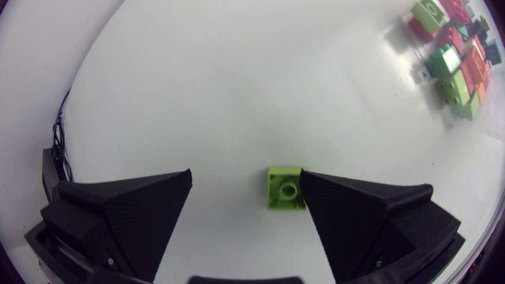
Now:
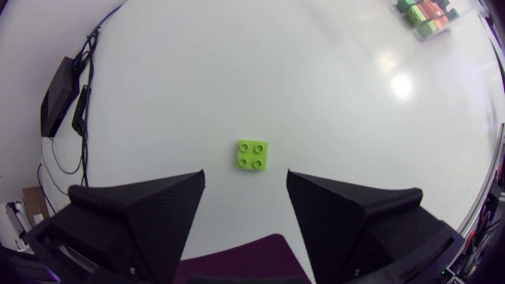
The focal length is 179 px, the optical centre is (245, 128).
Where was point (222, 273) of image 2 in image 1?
out of view
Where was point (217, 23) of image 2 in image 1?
[143, 157]
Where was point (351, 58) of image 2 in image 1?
hidden
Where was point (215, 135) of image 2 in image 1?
[178, 266]
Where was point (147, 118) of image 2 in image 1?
hidden
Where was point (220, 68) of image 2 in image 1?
hidden
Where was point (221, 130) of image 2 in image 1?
[181, 265]
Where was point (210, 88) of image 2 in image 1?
hidden
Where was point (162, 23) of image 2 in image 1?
[100, 138]
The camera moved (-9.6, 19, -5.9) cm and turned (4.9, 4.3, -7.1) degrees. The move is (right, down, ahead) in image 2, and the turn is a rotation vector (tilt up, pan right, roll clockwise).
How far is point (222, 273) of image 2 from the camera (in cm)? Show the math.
Same point in image 1: out of view, so can't triangulate
Depth ≈ 20.2 cm
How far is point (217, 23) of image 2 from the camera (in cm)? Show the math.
Same point in image 1: (143, 157)
Lens distortion: too large to triangulate
Depth ≈ 23.2 cm
